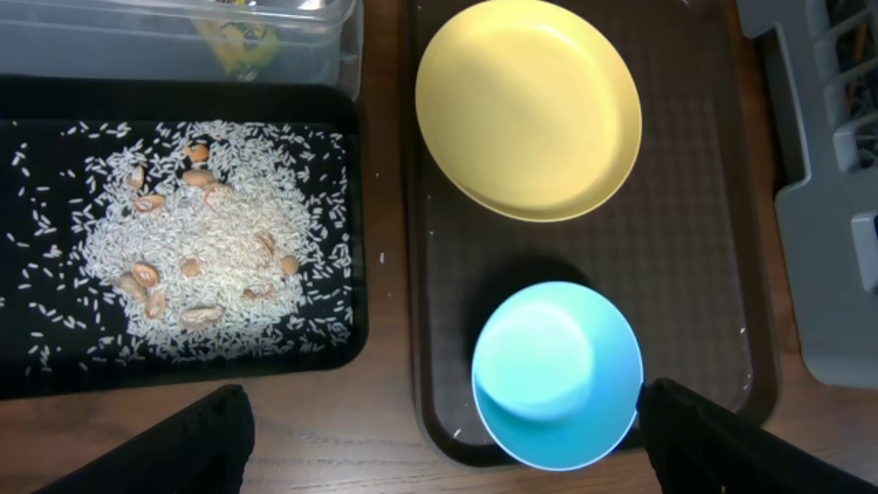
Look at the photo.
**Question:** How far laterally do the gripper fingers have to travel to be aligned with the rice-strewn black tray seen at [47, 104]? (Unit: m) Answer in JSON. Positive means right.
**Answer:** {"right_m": -0.252}

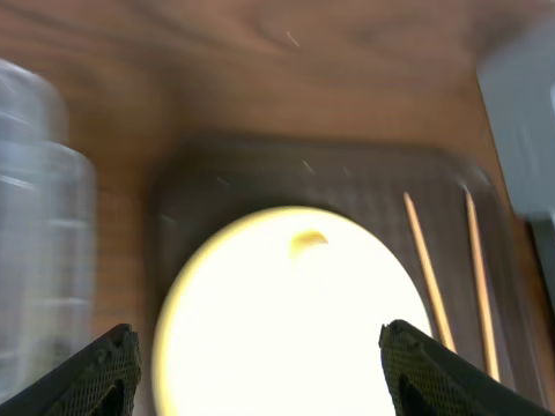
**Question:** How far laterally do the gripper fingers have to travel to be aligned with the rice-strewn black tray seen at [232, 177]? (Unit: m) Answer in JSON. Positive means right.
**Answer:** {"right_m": -0.017}

